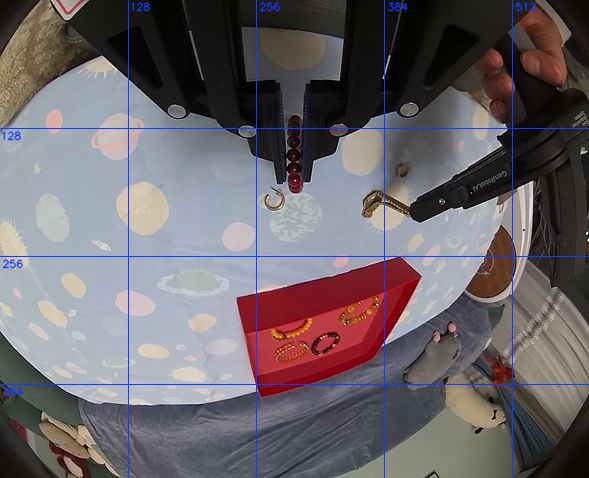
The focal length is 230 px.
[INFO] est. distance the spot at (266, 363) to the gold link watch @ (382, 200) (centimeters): 32.2
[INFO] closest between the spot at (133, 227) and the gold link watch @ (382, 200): spot at (133, 227)
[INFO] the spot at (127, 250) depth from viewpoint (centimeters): 16.5
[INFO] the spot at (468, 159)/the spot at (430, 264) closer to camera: spot at (468, 159)
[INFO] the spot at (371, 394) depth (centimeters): 103.4
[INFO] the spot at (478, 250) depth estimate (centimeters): 47.5
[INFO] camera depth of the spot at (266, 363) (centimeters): 34.7
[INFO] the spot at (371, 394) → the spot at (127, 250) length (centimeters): 143.3
